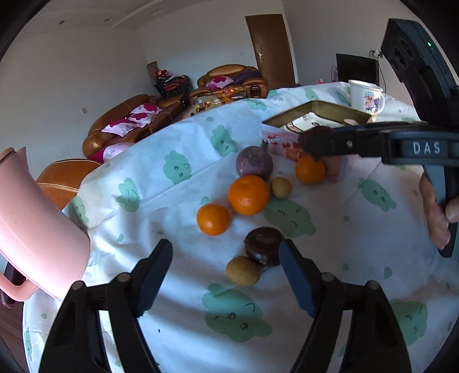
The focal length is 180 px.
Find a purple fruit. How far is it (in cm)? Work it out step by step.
Position in the image: (254, 159)
Edges: (236, 169), (271, 158)
Apparent size = sqrt((271 - 236)^2 + (169 - 158)^2) = 37 px
True size ≈ 4.6 cm
Depth = focal length * true size / apparent size = 180 * 4.6 / 37 = 22.4 cm
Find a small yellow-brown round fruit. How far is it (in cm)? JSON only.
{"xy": [243, 272], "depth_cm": 13.0}
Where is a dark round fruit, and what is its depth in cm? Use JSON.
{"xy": [262, 242], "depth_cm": 14.1}
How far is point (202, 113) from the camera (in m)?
0.314
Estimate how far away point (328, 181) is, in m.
0.203
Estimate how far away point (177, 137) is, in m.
0.291
